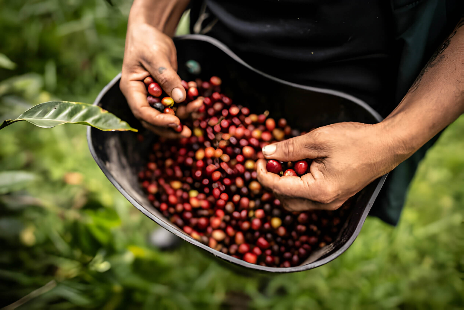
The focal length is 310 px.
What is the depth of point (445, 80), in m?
0.252
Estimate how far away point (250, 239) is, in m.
0.337
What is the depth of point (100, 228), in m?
0.397
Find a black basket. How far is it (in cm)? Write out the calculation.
Position in the image: (249, 95)
Edge pixels: (89, 128), (384, 176)
Span in the image = √((384 - 89)² + (176 - 128)²) = 299 px
Physical span ≈ 32.0 cm
Depth = focal length × physical span / span in the image = 310 × 32.0 / 299 = 33.2 cm
